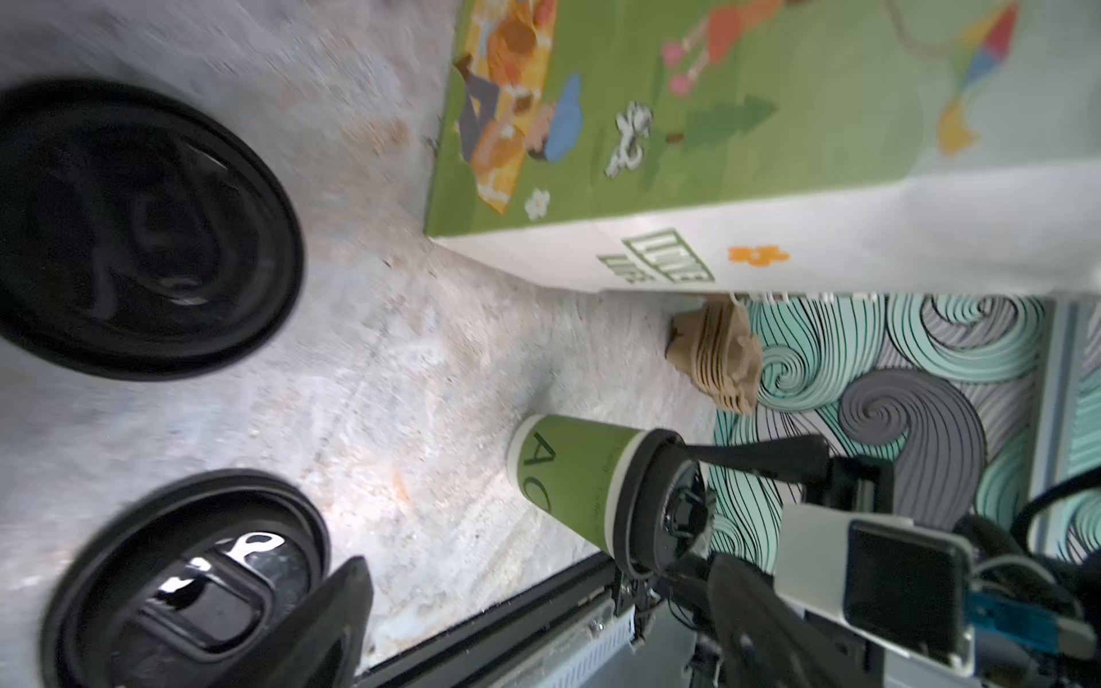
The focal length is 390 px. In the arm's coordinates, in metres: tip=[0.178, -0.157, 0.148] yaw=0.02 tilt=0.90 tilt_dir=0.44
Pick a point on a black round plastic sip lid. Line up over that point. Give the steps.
Black round plastic sip lid: at (155, 259)
Spot straight below the gripper: (312, 438)
Offset right in the image: about -0.050 m
Offset up in the image: about 0.074 m
Image right, in the arm's axes = (cos(yaw), sin(yaw)) = (cos(0.02), sin(0.02)) = (1.000, 0.020)
Image up, in the arm's axes = (-sin(yaw), cos(yaw)) = (-0.020, 1.000)
Move = offset right * image right + offset up * image up = -0.050 * (1.000, 0.020) + 0.074 * (-0.020, 1.000) = (-0.051, 0.073) m
Goal = tip + move = (0.178, -0.157) + (-0.051, 0.073) = (0.127, -0.084) m
Length of the move = sqrt((-0.051)^2 + 0.073^2) = 0.089 m
Lined up to begin with (within 0.02 m)? 0.089 >= 0.02, so no
